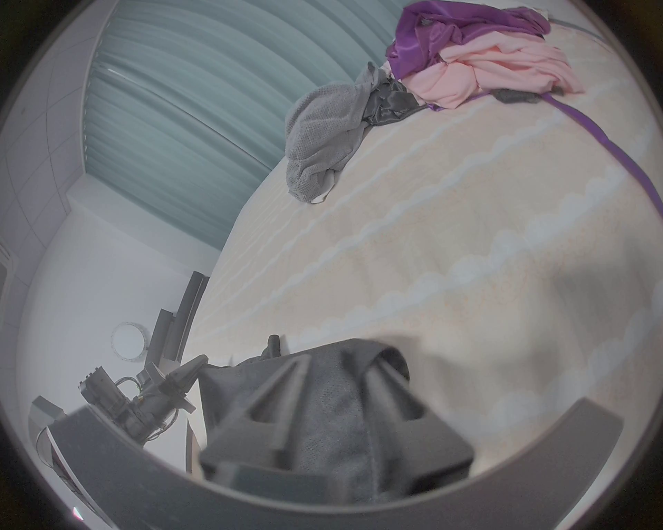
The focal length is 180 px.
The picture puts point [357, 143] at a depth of 27.4 centimetres.
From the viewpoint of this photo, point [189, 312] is 187.6 centimetres away.
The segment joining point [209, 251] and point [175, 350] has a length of 140.6 centimetres.
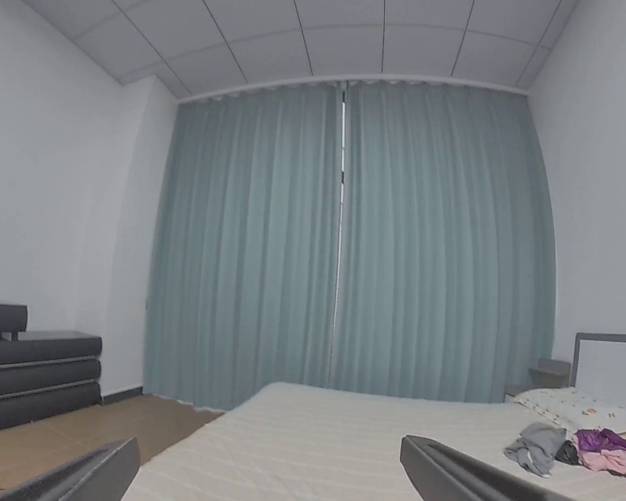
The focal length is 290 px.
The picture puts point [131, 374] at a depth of 193.0 centimetres.
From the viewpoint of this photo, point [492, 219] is 202.0 centimetres away.
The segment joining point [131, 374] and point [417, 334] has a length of 229.3 centimetres.
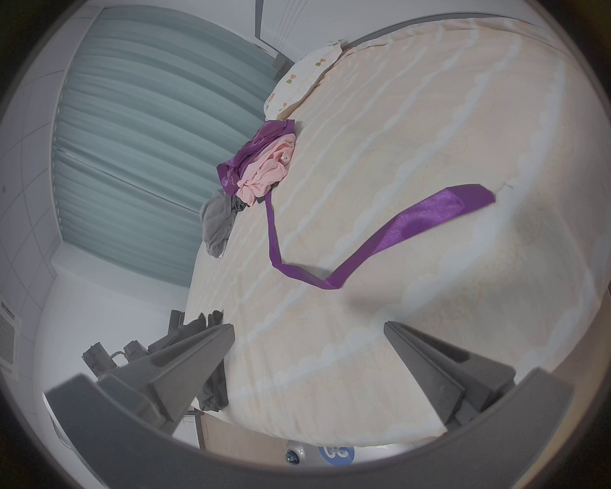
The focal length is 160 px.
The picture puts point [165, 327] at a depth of 202.9 centimetres.
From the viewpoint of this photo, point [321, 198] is 20.7 centimetres away.
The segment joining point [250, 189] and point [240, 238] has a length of 13.5 centimetres.
